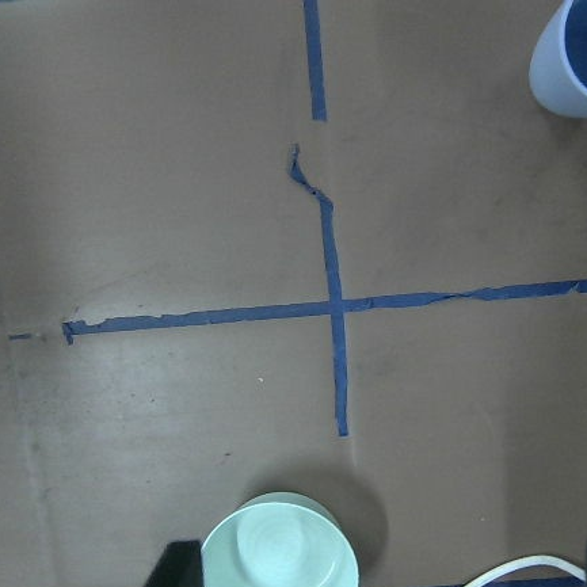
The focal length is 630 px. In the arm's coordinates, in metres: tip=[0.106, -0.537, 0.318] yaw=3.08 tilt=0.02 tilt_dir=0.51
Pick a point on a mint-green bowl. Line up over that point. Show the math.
Mint-green bowl: at (281, 567)
Spot straight below the gripper: (370, 358)
Offset right in the image ≈ -0.073 m
Offset up in the image ≈ -0.168 m
Image right, in the arm's axes = (cos(yaw), sin(yaw)) = (cos(3.08), sin(3.08)) = (-0.998, 0.062)
Image up, in the arm's axes = (-sin(yaw), cos(yaw)) = (-0.062, -0.998)
Move = offset right × image right + offset up × image up = -0.073 × (-0.998, 0.062) + (-0.168) × (-0.062, -0.998) = (0.083, 0.163) m
Target = tip + move = (0.106, -0.537) + (0.083, 0.163) = (0.189, -0.374) m
Distance to move = √(0.083² + 0.163²) = 0.183 m
Lined up before moving (within 0.02 m)? 0.183 ≥ 0.02, so no
